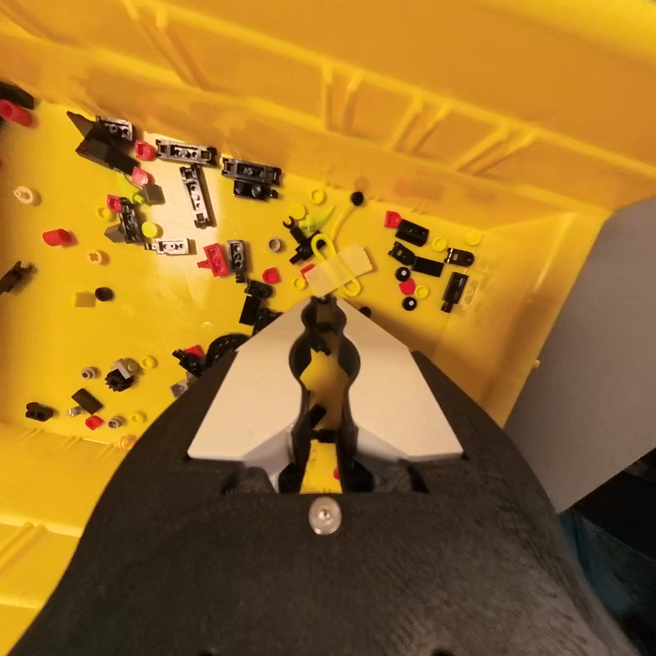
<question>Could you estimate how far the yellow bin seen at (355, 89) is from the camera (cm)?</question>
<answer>7.1 centimetres</answer>
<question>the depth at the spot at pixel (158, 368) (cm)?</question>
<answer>16.7 centimetres</answer>
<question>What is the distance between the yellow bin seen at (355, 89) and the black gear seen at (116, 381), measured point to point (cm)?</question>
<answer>18.7 centimetres</answer>
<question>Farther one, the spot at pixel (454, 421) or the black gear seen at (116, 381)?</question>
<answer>The black gear seen at (116, 381)</answer>
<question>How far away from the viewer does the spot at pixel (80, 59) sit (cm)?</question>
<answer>9.2 centimetres</answer>
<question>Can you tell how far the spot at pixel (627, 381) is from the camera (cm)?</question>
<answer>17.3 centimetres</answer>
